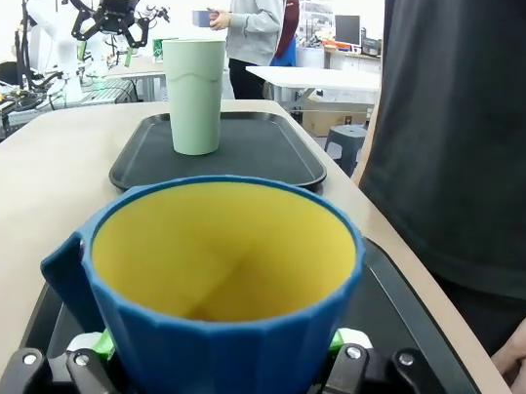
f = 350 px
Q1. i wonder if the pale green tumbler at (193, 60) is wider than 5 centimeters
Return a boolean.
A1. True

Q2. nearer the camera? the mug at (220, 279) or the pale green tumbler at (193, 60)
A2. mug

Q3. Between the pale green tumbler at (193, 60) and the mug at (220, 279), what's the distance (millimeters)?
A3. 355

